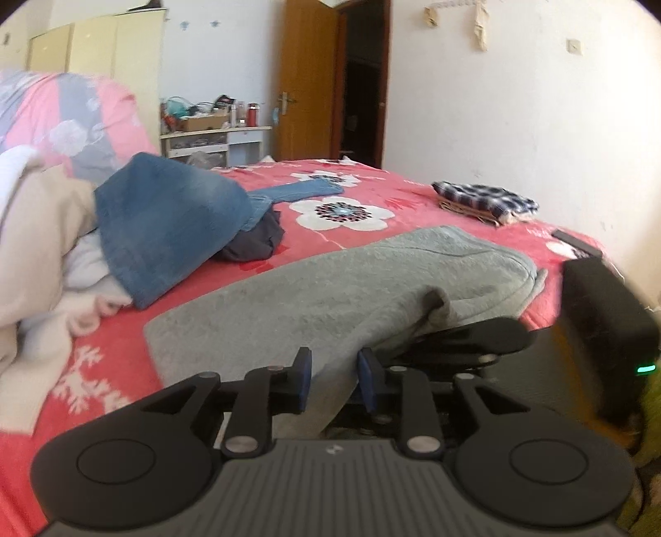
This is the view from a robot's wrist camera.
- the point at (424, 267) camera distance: 377 mm
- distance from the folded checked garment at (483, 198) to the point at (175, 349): 769 mm
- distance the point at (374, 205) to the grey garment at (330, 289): 492 mm
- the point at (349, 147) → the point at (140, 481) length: 3587 mm
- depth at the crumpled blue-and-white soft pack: Not in the image
